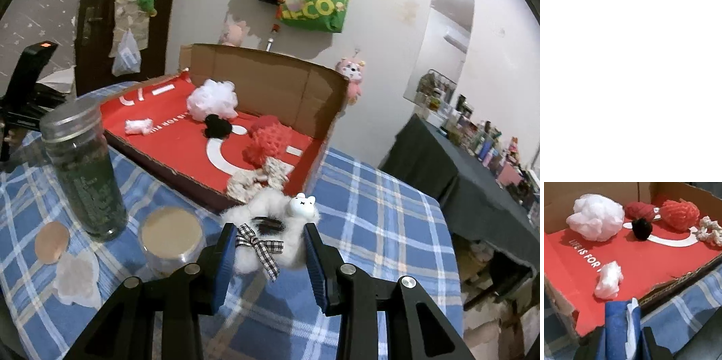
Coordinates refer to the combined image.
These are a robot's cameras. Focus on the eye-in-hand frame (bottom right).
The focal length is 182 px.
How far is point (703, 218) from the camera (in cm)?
30.9
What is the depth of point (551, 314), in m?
0.202
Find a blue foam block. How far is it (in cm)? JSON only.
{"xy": [618, 347], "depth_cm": 11.1}
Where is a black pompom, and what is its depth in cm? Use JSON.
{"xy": [641, 228], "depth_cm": 28.7}
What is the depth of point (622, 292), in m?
0.221
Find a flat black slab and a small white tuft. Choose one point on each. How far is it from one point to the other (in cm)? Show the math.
Flat black slab: at (720, 341), depth ≈ 10.7 cm
Small white tuft: at (609, 279), depth ≈ 20.3 cm
Difference in the image plane ≈ 9.3 cm
Depth difference = 20.3 - 10.7 = 9.6 cm
Distance = √(difference in the image plane² + depth difference²) = √(9.3² + 9.6²) = 13.4 cm
